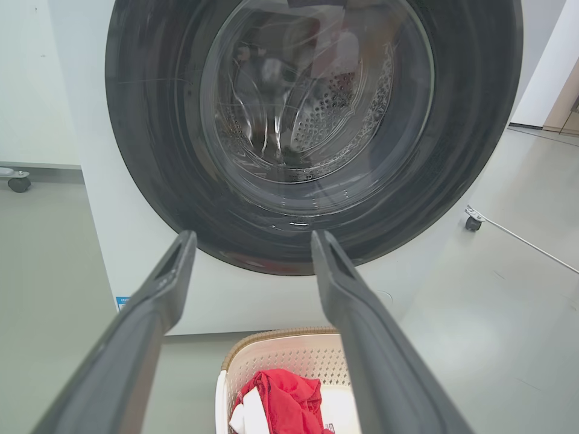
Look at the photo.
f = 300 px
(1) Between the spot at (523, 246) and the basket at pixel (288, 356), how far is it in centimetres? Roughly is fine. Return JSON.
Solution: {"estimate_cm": 113}
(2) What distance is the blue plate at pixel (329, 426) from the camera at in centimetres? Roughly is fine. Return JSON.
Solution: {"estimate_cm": null}
